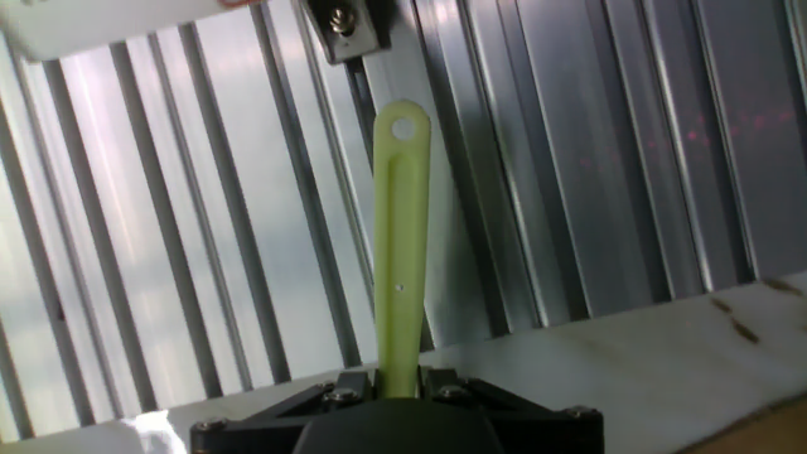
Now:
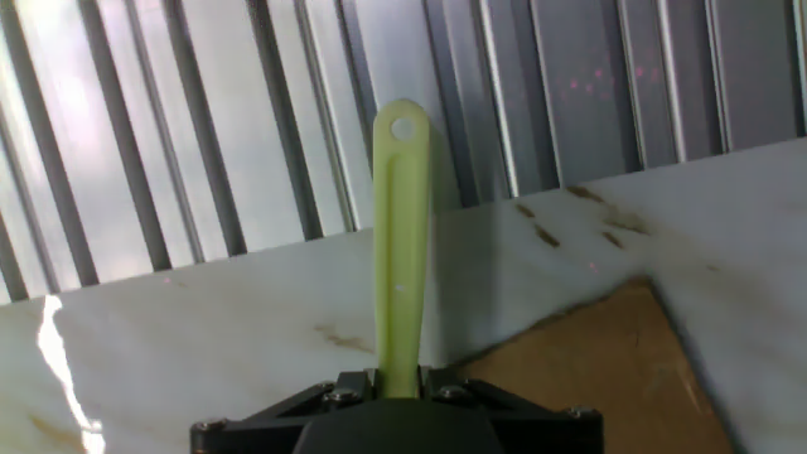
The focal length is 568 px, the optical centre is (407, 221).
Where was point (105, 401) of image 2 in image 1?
out of view
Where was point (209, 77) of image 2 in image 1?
hidden
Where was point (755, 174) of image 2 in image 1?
out of view
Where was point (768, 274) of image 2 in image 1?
out of view
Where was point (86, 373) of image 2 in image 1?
out of view
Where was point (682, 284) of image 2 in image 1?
out of view
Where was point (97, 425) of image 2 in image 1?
out of view
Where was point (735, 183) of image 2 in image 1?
out of view
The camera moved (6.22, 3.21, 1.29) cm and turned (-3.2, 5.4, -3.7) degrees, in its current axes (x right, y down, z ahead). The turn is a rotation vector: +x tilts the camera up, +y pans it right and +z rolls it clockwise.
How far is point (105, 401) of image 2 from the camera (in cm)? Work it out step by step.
Match in image 1: out of view, so can't triangulate
Estimated depth ≈ 30.1 cm
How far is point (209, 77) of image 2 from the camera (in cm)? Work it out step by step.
Match in image 1: hidden, so can't triangulate
Estimated depth ≈ 27.4 cm
